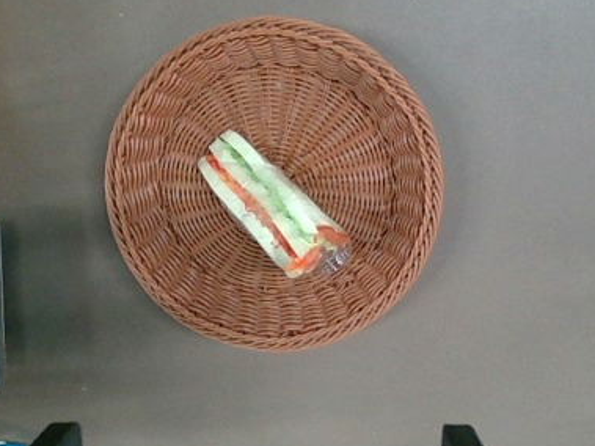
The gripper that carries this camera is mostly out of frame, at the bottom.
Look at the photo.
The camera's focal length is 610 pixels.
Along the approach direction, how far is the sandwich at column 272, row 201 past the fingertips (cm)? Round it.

33cm

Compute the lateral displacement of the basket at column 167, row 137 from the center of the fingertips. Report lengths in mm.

left by 118mm

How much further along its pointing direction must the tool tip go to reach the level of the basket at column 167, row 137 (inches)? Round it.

16in

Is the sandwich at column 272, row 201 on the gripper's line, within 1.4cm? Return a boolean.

false

